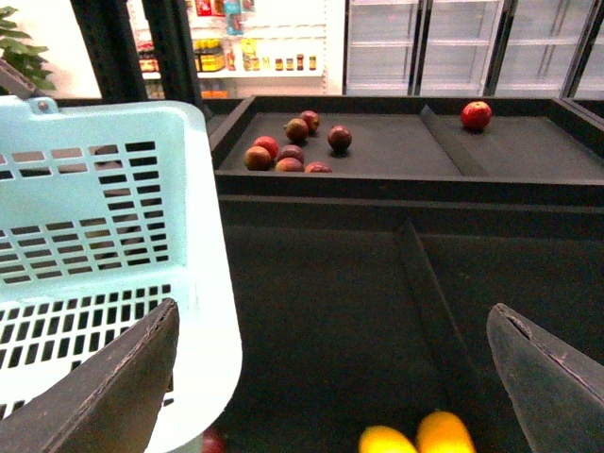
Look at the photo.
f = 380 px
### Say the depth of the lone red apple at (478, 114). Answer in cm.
123.5 cm

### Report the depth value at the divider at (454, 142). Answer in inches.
43.5 in

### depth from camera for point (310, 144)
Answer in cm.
116.0 cm

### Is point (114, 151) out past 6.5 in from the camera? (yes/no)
Yes

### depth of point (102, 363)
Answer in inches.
2.9 in

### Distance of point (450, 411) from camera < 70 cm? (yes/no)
Yes

